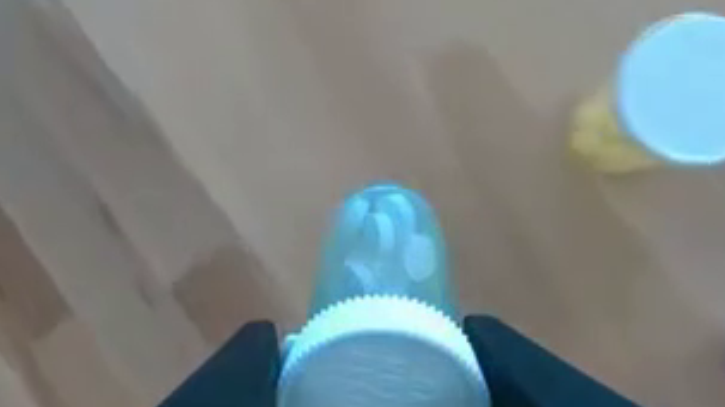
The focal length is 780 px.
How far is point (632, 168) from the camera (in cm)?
18.7
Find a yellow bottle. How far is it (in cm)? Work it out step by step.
Position in the image: (690, 94)
Endpoints: (665, 20), (680, 163)
Apparent size = √((680 − 665)² + (163 − 20)²) = 144 px
Actual size ≈ 2.5 cm
Depth = focal length × actual size ÷ apparent size = 780 × 2.5 ÷ 144 = 13.5 cm
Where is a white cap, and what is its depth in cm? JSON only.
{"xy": [384, 405], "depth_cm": 8.9}
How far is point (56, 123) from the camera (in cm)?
37.2
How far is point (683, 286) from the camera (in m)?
0.19
